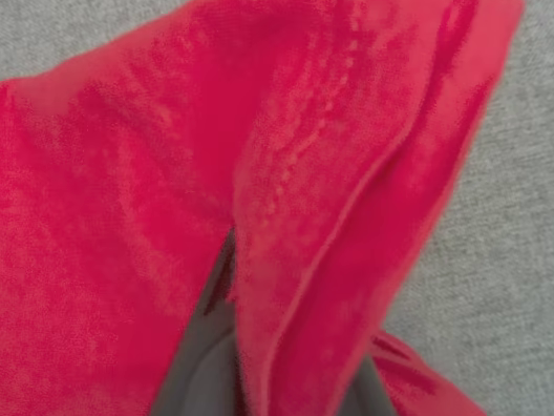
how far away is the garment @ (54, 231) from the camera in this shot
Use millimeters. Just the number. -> 122
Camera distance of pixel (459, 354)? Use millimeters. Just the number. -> 128
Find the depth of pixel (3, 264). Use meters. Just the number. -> 0.126
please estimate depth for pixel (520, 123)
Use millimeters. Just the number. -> 132
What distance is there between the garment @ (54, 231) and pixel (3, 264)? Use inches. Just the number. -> 0.7
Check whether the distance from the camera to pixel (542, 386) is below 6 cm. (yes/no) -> No
